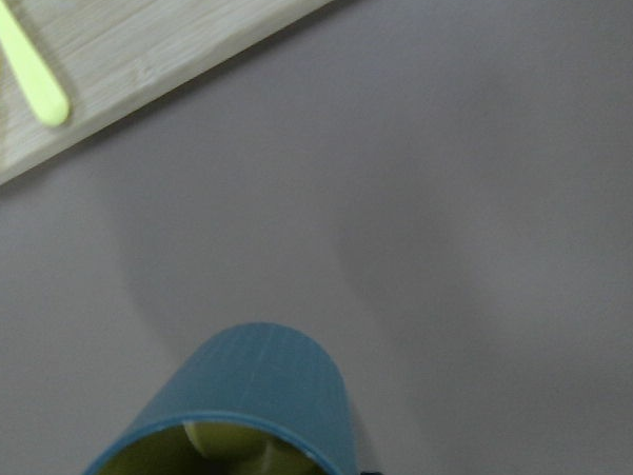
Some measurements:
Q1. Okay, the surface at (x=122, y=442) versus the surface at (x=86, y=46): which one's closer to the camera?
A1. surface at (x=122, y=442)

Q2. How far is it from the surface at (x=294, y=100) over to the surface at (x=122, y=442)? I need it in inches. Round it. Number only.
A2. 8

Q3. How far into the scene is the surface at (x=302, y=320), counting from the camera? I need it in inches. Round it. Number only.
A3. 11

